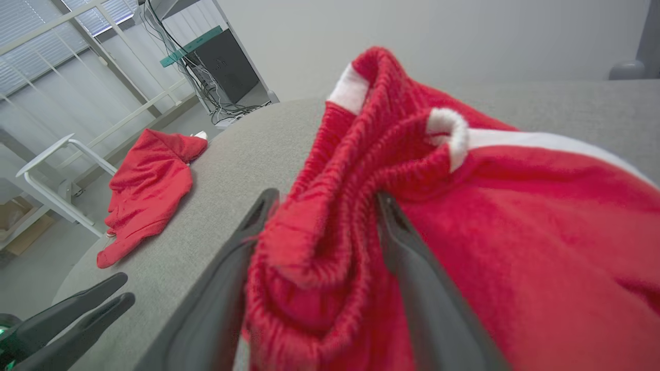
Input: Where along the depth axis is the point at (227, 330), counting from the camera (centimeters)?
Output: around 6.2cm
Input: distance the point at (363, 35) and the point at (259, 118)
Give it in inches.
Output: around 12.7in
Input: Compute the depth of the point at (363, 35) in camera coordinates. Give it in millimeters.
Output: around 574mm
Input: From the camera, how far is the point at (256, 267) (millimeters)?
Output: around 76mm
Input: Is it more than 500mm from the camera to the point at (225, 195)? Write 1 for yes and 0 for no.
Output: 0
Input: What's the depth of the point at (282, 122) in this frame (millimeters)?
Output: around 385mm
